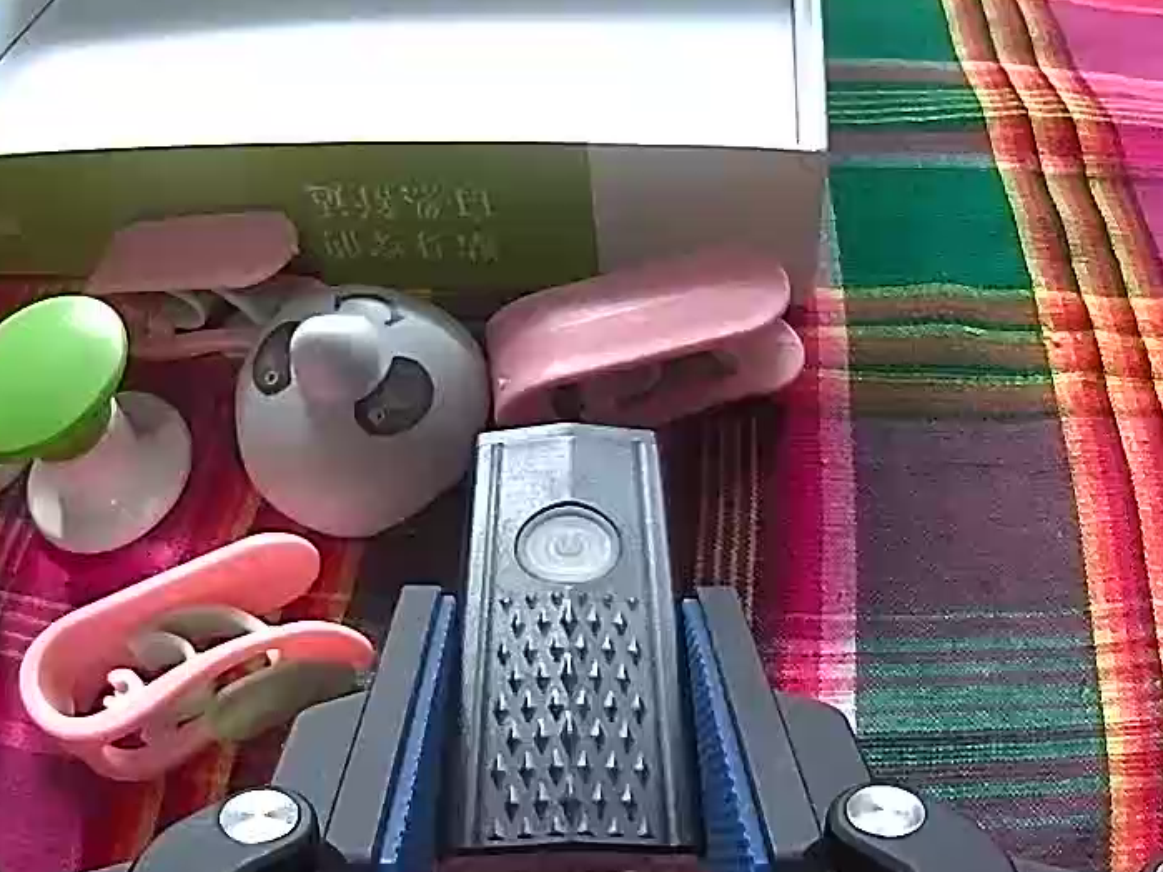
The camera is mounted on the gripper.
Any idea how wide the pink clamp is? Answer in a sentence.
I'd put it at 2.5 cm.

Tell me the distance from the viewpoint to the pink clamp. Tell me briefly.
Depth: 14.8 cm.

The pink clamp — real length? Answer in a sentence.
I make the pink clamp about 4.5 cm.

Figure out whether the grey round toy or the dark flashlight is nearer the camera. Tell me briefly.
The dark flashlight.

